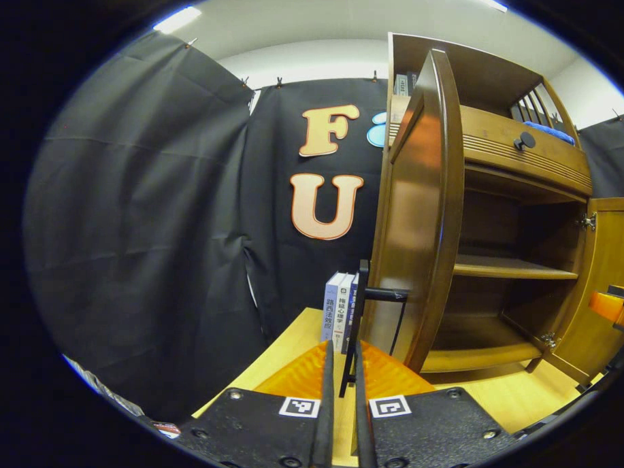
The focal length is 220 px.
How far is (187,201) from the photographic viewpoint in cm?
70.8

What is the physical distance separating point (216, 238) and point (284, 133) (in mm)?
659

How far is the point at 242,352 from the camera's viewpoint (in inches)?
36.87

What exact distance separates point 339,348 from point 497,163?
70.2 cm

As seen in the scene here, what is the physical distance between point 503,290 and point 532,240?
26.3 centimetres

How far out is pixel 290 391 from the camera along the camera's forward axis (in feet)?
0.247

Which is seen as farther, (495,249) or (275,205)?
(275,205)

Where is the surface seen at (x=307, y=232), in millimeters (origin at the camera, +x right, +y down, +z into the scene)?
(-20, -9, 1009)

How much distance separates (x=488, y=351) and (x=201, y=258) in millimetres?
1065

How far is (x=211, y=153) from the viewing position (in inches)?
31.41

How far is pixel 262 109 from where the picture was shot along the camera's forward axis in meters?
1.013

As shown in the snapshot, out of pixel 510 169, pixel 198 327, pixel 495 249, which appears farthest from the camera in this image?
pixel 198 327

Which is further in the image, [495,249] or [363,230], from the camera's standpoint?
[363,230]

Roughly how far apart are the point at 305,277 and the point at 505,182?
3.091ft

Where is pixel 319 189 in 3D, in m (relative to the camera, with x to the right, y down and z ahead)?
(0.030, -0.227, 0.961)

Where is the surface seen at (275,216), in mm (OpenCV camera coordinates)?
(-180, -97, 1068)

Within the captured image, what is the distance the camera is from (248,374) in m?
0.421

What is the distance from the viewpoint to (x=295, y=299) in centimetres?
110.2

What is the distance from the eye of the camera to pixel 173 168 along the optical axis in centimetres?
61.5

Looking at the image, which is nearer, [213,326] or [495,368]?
[495,368]

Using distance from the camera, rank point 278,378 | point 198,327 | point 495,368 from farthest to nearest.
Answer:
1. point 198,327
2. point 495,368
3. point 278,378

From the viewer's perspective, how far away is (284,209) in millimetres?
1043

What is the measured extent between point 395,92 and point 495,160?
16.28 inches
